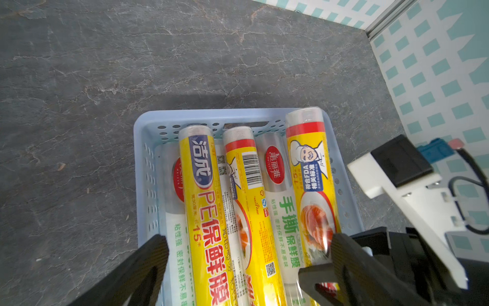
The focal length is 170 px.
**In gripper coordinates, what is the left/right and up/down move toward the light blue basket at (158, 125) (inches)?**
3.6 left, 1.1 up

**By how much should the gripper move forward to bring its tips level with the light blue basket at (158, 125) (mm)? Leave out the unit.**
108

